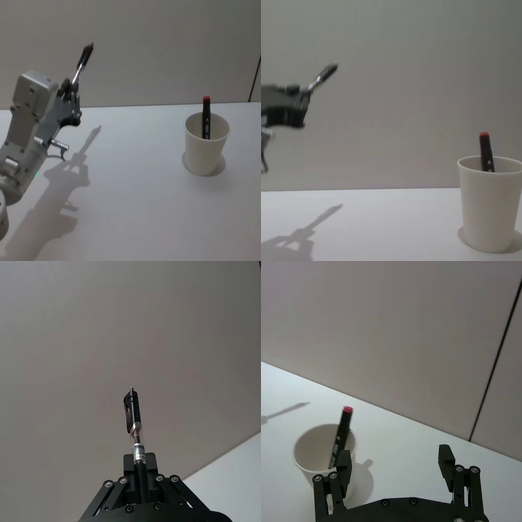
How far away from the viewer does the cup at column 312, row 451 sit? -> Approx. 34.0 cm.
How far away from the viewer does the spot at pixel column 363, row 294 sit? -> Approx. 39.7 cm.
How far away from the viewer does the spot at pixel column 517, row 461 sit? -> Approx. 41.2 cm.
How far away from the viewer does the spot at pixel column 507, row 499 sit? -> Approx. 35.5 cm.
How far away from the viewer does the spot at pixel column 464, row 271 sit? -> Approx. 29.4 cm.
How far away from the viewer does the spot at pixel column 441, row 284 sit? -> Approx. 31.8 cm.
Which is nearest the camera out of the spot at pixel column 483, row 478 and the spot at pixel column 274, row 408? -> The spot at pixel column 483, row 478.
